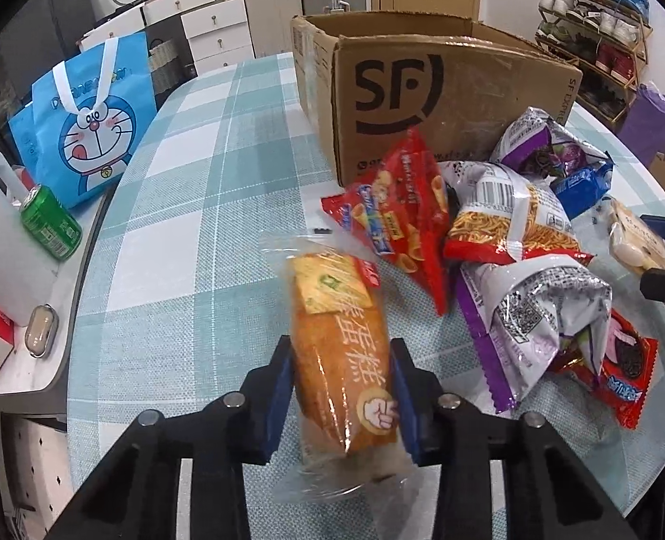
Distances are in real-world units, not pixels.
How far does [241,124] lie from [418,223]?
289 mm

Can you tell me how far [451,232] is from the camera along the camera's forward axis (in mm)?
148

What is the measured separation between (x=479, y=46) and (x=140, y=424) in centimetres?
25.7

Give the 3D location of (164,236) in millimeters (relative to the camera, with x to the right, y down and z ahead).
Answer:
(-152, -30, 233)

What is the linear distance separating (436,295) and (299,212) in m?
0.128

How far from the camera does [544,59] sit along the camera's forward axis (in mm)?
139

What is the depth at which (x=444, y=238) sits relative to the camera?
15.4 cm

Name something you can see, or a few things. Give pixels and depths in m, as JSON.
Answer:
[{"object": "checked tablecloth", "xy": [197, 266], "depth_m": 0.211}, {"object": "egg cake packet", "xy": [338, 346], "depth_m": 0.111}]

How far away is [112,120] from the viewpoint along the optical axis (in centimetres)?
39.6

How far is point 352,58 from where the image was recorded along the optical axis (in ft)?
0.455

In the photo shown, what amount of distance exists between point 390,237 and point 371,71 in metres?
0.105

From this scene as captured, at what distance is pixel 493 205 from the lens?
145 mm

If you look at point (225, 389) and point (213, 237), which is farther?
point (213, 237)

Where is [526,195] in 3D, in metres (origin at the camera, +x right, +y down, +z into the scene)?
(0.116, -0.045, 0.144)

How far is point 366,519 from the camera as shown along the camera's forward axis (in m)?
0.114

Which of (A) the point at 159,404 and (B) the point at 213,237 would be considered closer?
(A) the point at 159,404

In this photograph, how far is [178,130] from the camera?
350 mm

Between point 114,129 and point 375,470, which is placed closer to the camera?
point 375,470
